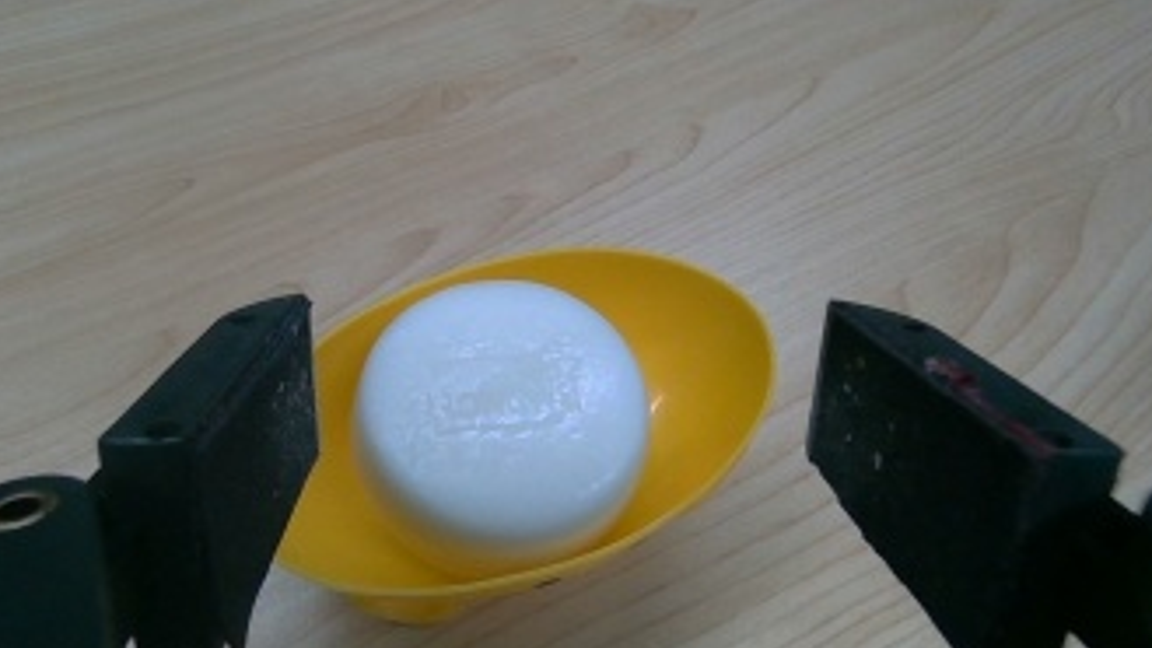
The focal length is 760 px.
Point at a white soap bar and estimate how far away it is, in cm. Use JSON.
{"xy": [502, 404], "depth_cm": 16.0}
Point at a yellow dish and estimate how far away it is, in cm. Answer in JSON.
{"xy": [695, 331], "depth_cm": 19.4}
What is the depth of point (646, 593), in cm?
20.1
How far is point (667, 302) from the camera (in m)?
0.20
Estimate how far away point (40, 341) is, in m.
0.24
